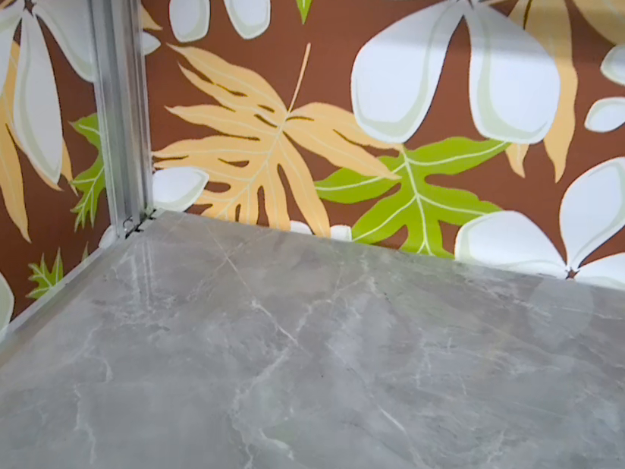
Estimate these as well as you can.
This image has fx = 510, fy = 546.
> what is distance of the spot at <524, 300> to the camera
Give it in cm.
45.5 cm
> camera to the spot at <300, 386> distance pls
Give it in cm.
34.0 cm
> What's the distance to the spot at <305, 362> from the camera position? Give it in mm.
360 mm
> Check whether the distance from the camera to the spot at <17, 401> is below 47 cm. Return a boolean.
true
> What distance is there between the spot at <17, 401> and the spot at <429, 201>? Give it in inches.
15.7 in
